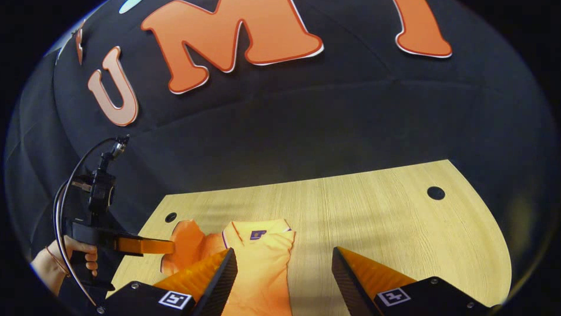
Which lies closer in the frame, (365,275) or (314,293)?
(365,275)

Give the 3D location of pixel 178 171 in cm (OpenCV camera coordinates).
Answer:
(-35.7, 4.7, 58.8)

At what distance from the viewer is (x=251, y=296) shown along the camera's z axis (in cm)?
25.7

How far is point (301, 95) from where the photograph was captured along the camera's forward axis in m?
0.388

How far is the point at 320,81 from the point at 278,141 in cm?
20.4

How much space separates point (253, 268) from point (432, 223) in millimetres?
411

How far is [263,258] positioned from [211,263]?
0.913ft

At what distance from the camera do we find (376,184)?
0.468m

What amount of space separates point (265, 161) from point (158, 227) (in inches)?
18.08

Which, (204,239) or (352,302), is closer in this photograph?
(352,302)

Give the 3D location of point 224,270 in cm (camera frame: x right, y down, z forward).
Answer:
(-3.9, 8.7, 10.4)

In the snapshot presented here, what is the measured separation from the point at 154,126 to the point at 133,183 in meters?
0.340

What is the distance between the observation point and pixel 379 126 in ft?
1.358

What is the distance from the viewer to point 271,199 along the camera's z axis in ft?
1.755

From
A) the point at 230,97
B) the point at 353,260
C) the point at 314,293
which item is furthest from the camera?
the point at 230,97

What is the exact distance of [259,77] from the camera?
0.366 metres

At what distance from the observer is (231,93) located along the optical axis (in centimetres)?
39.7

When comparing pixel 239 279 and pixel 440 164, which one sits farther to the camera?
pixel 440 164

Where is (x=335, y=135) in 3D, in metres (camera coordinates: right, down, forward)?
(0.137, -0.066, 0.452)

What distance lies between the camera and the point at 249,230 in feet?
1.430

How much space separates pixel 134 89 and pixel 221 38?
0.302 metres

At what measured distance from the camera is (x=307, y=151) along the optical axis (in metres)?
0.498

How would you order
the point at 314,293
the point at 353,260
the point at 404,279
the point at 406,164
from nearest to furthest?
the point at 404,279 → the point at 353,260 → the point at 314,293 → the point at 406,164
